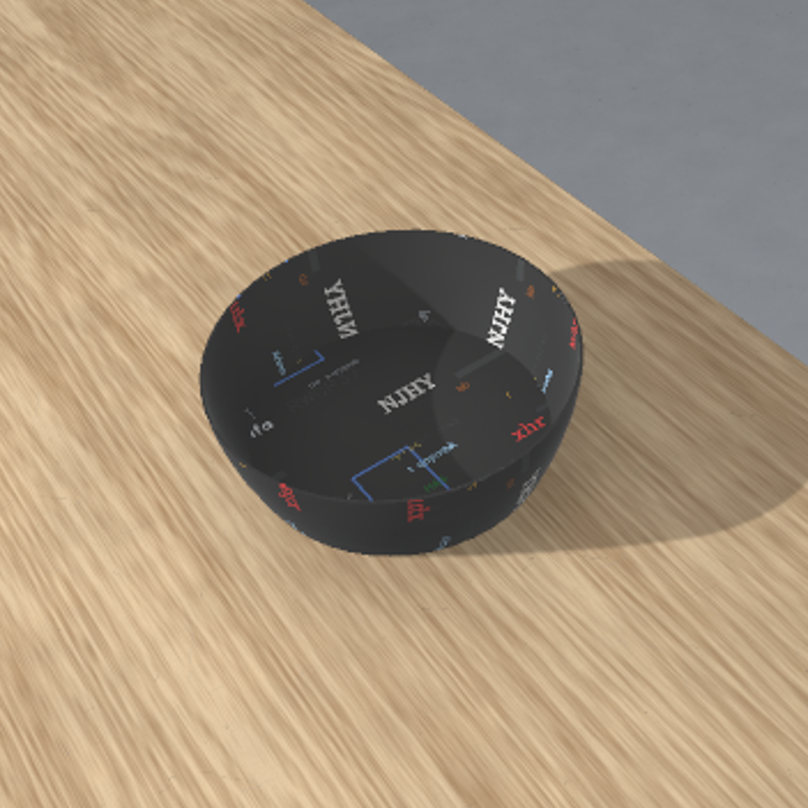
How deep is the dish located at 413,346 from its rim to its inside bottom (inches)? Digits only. 1.8
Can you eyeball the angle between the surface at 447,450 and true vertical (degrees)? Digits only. 90
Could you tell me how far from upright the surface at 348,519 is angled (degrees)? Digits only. 10
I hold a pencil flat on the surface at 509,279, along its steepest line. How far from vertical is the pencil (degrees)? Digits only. 10
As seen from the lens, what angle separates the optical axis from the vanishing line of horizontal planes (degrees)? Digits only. 47
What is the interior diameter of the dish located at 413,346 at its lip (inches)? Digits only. 5.7
